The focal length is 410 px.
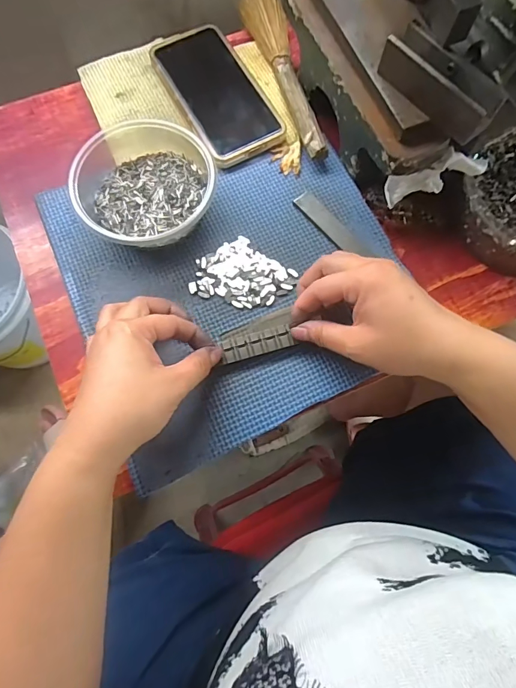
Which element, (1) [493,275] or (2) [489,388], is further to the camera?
(1) [493,275]

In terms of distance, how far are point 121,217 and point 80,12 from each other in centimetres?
41.3

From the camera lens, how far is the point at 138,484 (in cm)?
31.2

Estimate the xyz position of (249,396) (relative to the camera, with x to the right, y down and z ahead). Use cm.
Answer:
(-0.7, 4.2, 32.7)

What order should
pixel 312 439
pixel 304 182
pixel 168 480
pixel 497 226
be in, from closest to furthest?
pixel 168 480, pixel 497 226, pixel 304 182, pixel 312 439

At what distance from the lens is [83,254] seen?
362 mm

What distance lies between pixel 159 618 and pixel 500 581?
35.2cm

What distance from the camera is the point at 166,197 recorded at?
1.152 feet

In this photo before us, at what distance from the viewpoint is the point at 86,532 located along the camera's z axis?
0.243m

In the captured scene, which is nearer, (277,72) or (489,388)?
(489,388)

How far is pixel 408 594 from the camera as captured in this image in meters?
0.218

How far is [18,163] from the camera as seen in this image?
403mm

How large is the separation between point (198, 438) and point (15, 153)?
0.335m

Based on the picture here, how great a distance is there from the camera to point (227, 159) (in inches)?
15.03

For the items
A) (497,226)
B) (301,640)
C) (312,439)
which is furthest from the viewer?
(312,439)

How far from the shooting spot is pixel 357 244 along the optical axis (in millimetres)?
365

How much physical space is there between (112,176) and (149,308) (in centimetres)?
13.8

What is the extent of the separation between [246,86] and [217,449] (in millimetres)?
343

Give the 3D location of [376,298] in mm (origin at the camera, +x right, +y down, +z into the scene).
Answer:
(76, -29, 266)

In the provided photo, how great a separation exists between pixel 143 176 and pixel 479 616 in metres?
0.381

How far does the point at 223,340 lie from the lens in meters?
0.337

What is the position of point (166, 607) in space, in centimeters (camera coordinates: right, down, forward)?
(-9.6, 27.6, 43.3)

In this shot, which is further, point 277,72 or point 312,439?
point 312,439
